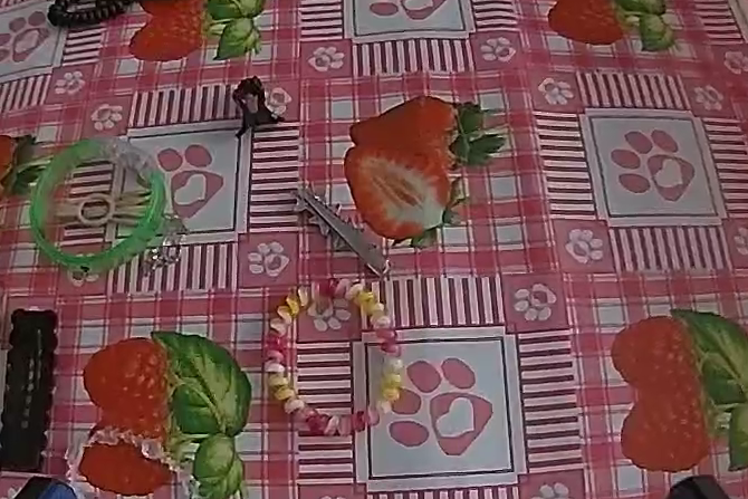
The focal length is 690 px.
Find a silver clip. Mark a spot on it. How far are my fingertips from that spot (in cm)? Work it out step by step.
Where the fingertips would meet: pixel (375, 479), depth ≈ 12.9 cm
Silver clip: pixel (339, 230), depth ≈ 33.0 cm
Forward = object depth - fingertip depth = 33.0 - 12.9 = 20.1 cm
Right of the fingertips ≈ -1.5 cm
Down from the fingertips ≈ -6.5 cm
Straight-line distance = sqrt(forward^2 + right^2 + down^2) = sqrt(20.1^2 + (-1.5)^2 + (-6.5)^2) = 21.2 cm
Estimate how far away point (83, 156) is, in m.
0.358
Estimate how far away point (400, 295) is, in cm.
32.5
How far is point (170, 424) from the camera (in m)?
0.307
